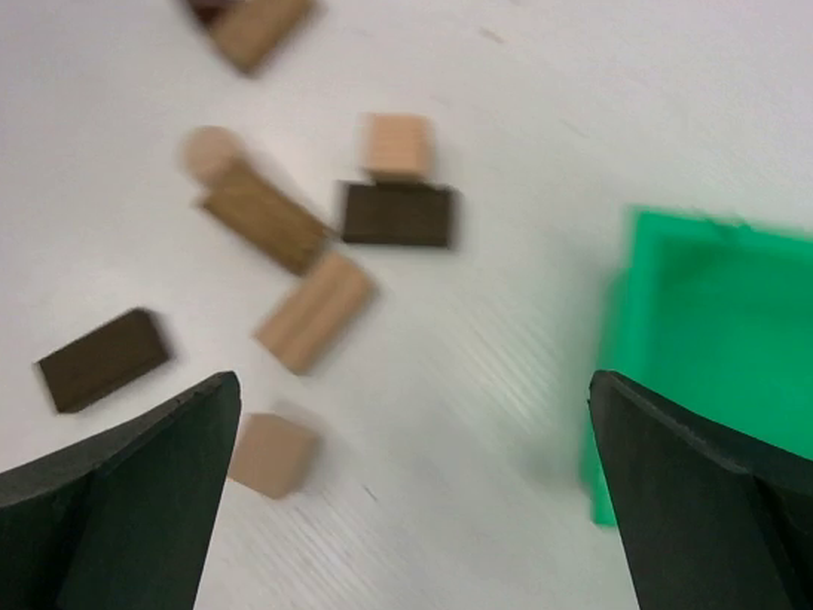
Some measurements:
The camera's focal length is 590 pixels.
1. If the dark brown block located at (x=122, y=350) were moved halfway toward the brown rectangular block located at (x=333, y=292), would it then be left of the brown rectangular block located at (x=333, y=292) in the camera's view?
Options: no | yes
yes
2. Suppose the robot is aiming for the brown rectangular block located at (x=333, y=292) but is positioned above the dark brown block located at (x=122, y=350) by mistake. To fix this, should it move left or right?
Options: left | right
right
